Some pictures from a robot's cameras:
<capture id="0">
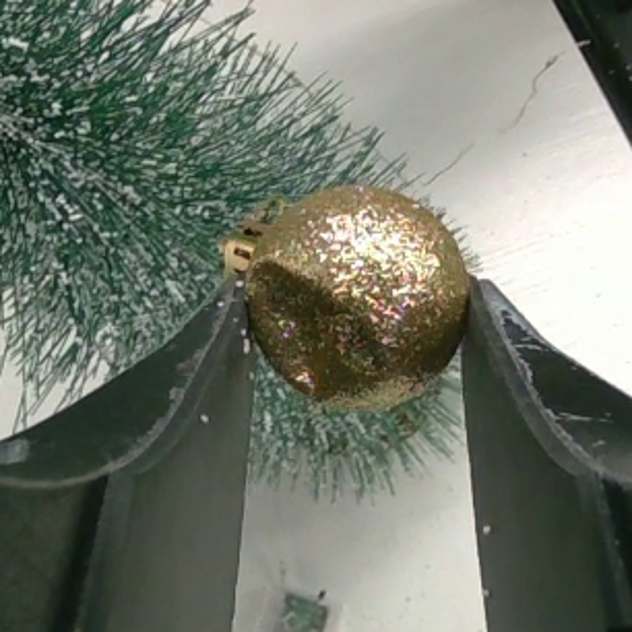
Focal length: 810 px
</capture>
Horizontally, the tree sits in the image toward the left.
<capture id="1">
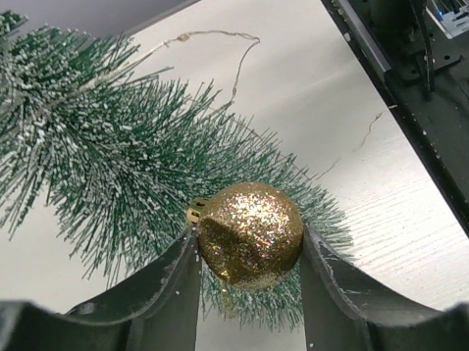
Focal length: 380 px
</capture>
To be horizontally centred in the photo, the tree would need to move right.
